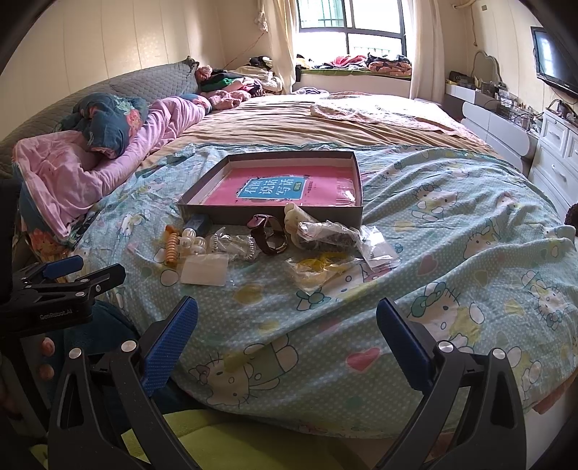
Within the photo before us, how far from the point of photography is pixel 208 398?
20.2 cm

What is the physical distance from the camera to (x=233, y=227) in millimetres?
343

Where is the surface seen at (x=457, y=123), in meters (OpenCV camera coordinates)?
(0.937, -0.630, 0.822)

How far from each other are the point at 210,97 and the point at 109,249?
1653 millimetres

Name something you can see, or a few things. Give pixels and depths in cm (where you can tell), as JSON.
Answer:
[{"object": "open box", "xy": [202, 195], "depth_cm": 42.1}, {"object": "dark watch", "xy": [269, 235]}]

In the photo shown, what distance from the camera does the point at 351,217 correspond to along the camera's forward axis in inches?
11.47

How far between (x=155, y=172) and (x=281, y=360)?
65.9 cm

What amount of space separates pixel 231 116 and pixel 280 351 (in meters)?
1.305

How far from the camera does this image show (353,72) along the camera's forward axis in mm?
2119

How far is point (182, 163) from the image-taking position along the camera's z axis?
0.635m

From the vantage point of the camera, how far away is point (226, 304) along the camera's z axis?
9.36 inches

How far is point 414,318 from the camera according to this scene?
191 millimetres

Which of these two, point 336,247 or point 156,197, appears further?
point 156,197

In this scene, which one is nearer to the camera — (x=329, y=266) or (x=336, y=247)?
(x=329, y=266)

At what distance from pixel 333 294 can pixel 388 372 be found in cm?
10.3

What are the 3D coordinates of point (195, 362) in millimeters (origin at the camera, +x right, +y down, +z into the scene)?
(-105, 144, 213)

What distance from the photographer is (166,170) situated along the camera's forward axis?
61.9 cm

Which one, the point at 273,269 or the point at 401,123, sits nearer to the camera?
the point at 273,269
